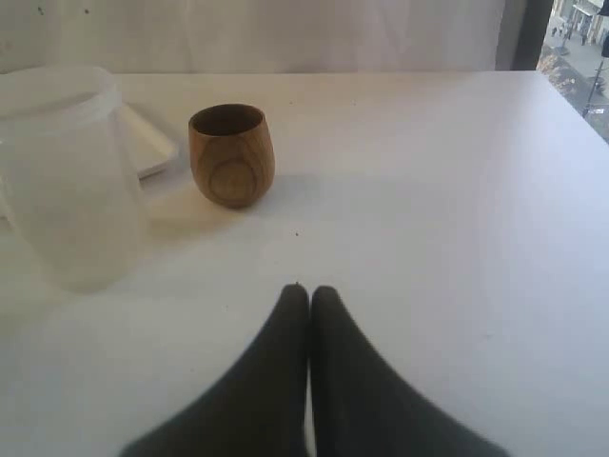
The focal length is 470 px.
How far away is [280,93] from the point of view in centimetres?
72.3

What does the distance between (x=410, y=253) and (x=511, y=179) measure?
6.57 inches

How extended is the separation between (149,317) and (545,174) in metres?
0.409

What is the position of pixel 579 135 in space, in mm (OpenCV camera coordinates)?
(325, -83, 559)

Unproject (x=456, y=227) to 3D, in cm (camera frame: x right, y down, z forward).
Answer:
(13.9, 1.9, 42.6)

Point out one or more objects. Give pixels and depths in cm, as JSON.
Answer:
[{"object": "frosted plastic tub", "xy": [62, 170], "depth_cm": 31.1}, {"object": "wooden cup", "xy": [232, 153], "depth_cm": 41.9}]

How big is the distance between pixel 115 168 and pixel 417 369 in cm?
24.9

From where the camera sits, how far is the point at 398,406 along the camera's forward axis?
0.069 meters

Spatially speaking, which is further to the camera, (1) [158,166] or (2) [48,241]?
(1) [158,166]

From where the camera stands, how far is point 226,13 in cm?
73.2

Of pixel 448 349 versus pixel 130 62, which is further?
pixel 130 62

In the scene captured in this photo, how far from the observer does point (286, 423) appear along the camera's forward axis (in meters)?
0.064

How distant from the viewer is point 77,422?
288mm

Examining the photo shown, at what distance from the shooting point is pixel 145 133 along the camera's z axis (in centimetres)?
60.1

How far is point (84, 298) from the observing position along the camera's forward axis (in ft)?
1.232

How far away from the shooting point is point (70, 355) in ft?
1.081

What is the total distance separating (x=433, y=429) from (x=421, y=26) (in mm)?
748

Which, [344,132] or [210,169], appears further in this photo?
[344,132]
